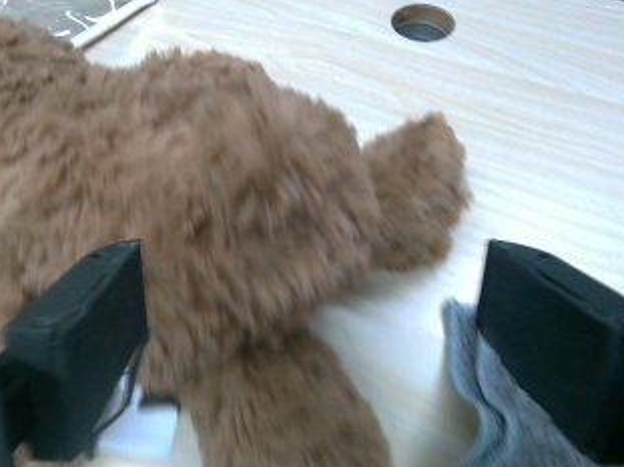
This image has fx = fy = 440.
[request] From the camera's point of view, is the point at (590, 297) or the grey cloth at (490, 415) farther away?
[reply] grey cloth at (490, 415)
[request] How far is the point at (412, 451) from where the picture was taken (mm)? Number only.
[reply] 201
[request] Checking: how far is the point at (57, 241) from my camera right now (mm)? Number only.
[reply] 158
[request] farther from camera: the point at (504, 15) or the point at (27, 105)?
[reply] point at (504, 15)
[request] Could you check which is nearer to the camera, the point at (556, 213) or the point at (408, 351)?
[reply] point at (408, 351)
